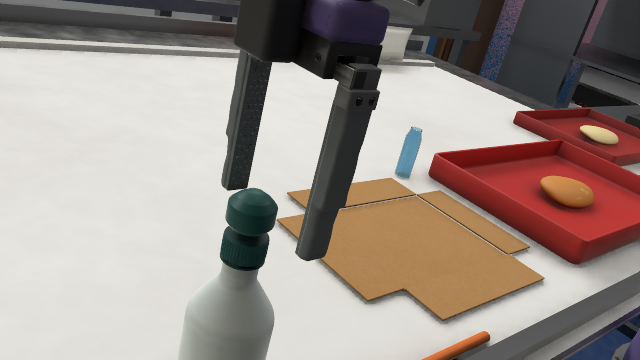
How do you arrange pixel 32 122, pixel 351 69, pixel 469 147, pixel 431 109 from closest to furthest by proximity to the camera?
1. pixel 351 69
2. pixel 32 122
3. pixel 469 147
4. pixel 431 109

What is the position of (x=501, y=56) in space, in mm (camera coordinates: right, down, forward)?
(1668, -1135, 5250)

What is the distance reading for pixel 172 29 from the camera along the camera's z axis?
1.596 m

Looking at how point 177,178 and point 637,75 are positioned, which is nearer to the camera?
point 177,178

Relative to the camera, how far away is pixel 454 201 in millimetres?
931

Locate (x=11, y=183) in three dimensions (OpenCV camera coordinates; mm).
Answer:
(-370, 4, 684)

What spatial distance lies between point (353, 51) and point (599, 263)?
0.716 metres

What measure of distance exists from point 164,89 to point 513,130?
86.4cm

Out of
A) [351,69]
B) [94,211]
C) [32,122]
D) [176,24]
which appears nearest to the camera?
[351,69]

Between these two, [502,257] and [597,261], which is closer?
[502,257]

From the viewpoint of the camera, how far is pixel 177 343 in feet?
1.671

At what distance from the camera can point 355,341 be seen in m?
0.568

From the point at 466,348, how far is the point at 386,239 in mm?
214

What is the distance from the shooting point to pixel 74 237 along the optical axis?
2.021 ft

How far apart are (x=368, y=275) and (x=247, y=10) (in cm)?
43.1

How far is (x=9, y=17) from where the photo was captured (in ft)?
4.372

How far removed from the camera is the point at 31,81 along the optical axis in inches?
39.18

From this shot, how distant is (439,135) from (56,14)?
3.167 feet

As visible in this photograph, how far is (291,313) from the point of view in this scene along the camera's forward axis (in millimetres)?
584

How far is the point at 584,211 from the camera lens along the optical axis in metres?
1.030

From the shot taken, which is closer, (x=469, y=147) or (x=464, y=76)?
(x=469, y=147)

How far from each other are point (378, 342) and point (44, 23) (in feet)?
3.992

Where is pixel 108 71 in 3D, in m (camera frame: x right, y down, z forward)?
(-0.422, -0.216, 1.138)
